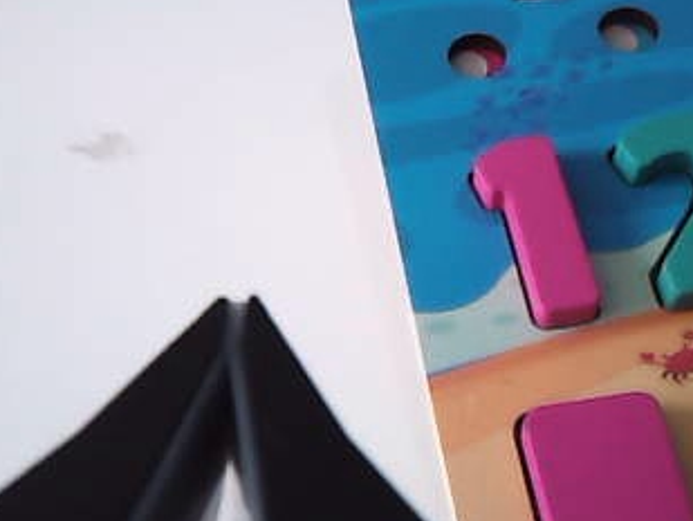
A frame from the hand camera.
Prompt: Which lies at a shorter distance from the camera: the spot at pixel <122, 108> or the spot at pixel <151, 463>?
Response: spot at pixel <151, 463>

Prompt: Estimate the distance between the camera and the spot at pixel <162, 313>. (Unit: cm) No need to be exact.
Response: 24

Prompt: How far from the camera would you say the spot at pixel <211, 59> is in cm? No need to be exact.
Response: 32

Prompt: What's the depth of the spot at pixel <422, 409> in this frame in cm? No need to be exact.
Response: 22

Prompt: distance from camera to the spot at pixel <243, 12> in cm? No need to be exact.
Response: 34

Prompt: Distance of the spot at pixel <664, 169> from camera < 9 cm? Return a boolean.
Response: False

